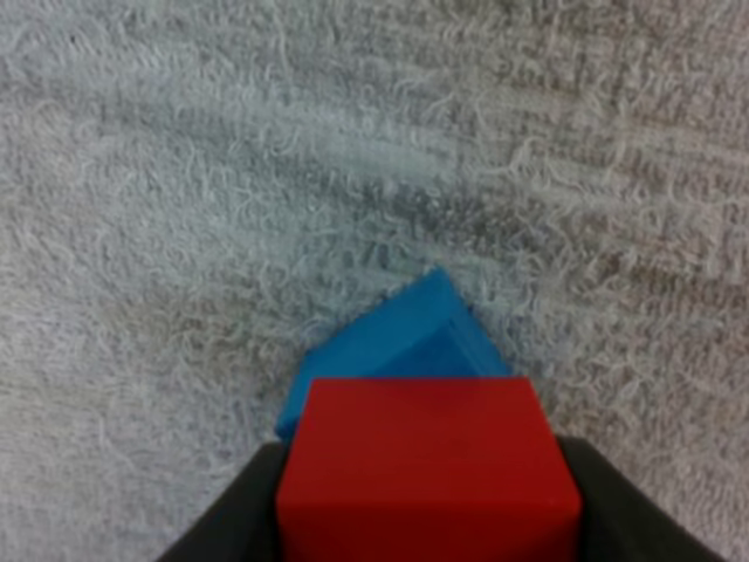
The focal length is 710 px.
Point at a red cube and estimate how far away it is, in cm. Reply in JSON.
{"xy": [435, 471], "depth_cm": 9.6}
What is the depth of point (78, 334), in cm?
17.0
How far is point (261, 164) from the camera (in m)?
0.157
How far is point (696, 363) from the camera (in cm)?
16.9
